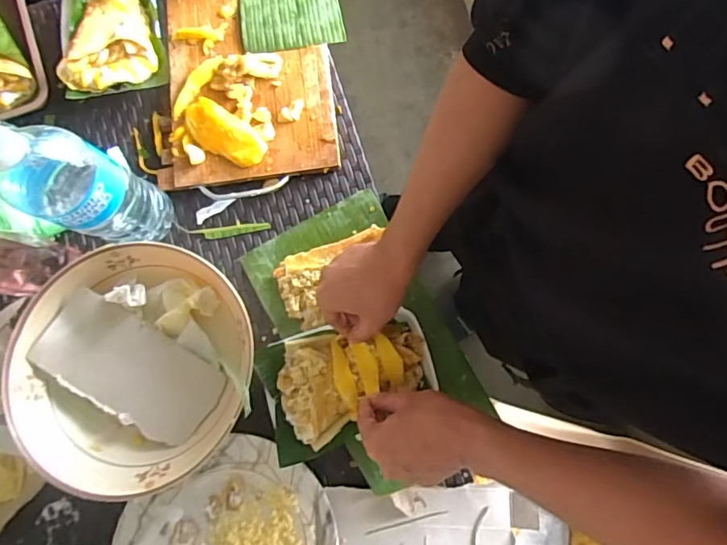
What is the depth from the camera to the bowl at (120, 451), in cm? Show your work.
Edge pixels: (123, 243), (123, 501)
Physical size across the view ≈ 27.6 cm
Apparent size = 501 - 243 = 258 px
Focal length ≈ 510 px
Distance from the camera = focal length × physical size / apparent size = 510 × 27.6 / 258 = 54.6 cm
